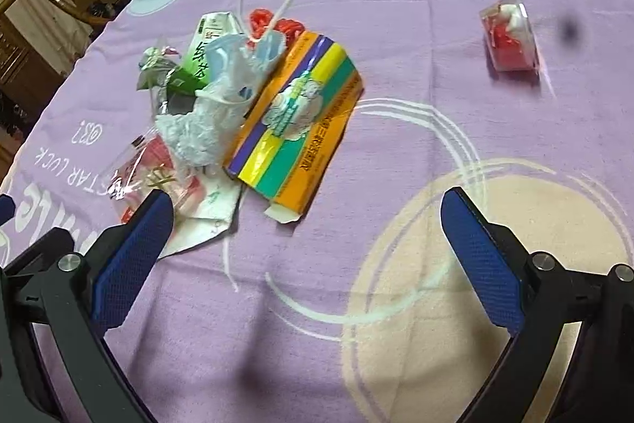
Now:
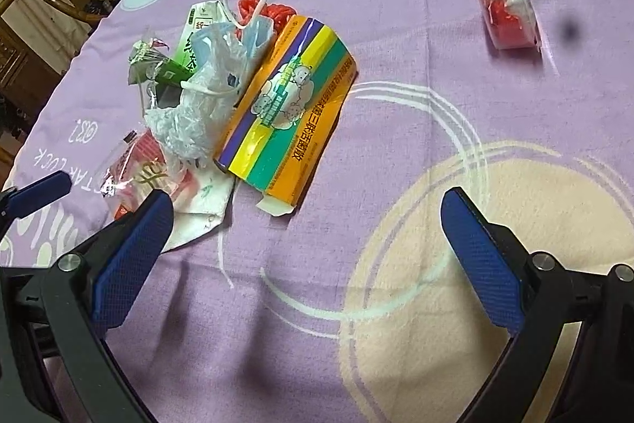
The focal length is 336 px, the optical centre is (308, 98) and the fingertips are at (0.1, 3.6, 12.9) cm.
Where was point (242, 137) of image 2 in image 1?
[253, 147]
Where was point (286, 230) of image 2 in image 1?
[292, 237]
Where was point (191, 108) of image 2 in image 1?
[205, 117]
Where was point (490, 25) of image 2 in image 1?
[492, 48]
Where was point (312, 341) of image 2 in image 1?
[316, 343]
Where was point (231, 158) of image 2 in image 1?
[241, 166]
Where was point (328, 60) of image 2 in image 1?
[337, 75]
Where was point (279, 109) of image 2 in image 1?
[289, 121]
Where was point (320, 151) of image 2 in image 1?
[326, 163]
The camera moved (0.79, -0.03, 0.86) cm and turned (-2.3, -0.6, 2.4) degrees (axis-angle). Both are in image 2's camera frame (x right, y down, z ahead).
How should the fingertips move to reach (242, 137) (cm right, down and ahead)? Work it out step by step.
Match in image 1: (253, 147)
Lens distortion: small
Without the rotation = (253, 147) rotated by (2.3, 0.6, -2.4) degrees = (259, 135)
Parallax in x = 259 − 242 = 17 px
Pixels from centre = 259 − 308 = -49 px
Depth = (focal length × move right − pixels from centre × move ahead) / parallax = (336 × 0.79 − (-49) × 0.86) / 17 = (265.44 − (-42.14)) / 17 = 307.58 / 17 = 18.1 cm
Right of the camera = (x − centre x) × depth / focal length = (242 − 308) × 18.1 / 336 = -3.6 cm
Down from the camera = (y − centre y) × depth / focal length = (137 − 98) × 18.1 / 336 = 2.1 cm
From the fingertips = (right, down, depth) − fingertips = (-3.6, 2.1, 18.1) − (0.1, 3.6, 12.9) = (-3.7, -1.5, 5.2) cm
Would closing now pinch that exact spot? no
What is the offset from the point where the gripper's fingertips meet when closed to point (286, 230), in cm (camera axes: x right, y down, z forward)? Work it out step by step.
Match in image 1: (292, 237)
Lens distortion: small
Without the rotation = (292, 237) rotated by (2.3, 0.6, -2.4) degrees = (301, 222)
Parallax in x = 301 − 286 = 15 px
Pixels from centre = 301 − 308 = -7 px
Depth = (focal length × move right − pixels from centre × move ahead) / parallax = (336 × 0.79 − (-7) × 0.86) / 15 = (265.44 − (-6.02)) / 15 = 271.46 / 15 = 18.1 cm
Right of the camera ≈ -1.3 cm
Down from the camera ≈ 7.5 cm
From the fingertips = (right, down, depth) − fingertips = (-1.3, 7.5, 18.1) − (0.1, 3.6, 12.9) = (-1.4, 3.9, 5.2) cm
Would closing now pinch that exact spot? no
